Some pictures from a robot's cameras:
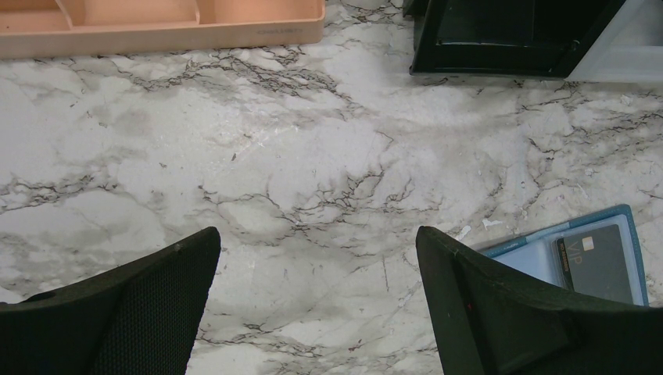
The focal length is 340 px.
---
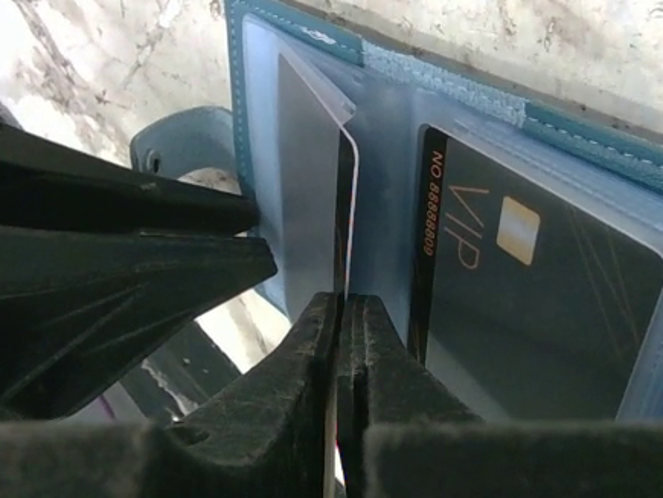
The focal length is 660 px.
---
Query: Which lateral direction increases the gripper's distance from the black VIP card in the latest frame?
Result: left
